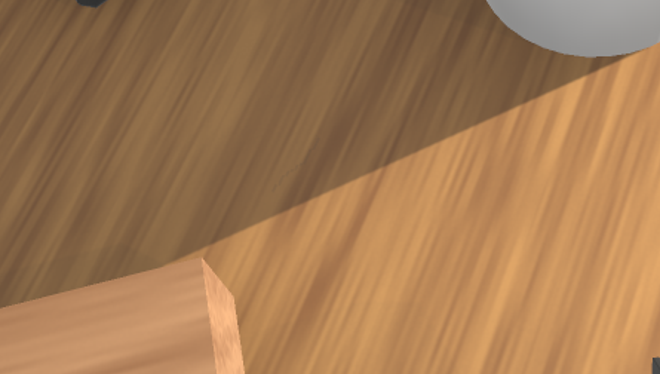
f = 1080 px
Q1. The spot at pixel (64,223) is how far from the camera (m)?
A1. 0.213 m

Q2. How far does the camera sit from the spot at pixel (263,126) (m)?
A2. 0.214 m

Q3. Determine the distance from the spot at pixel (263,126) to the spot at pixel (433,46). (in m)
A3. 0.038 m

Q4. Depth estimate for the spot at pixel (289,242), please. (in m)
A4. 0.202 m

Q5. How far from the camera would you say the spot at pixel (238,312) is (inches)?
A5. 7.8 in

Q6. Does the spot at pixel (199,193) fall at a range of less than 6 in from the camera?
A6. no

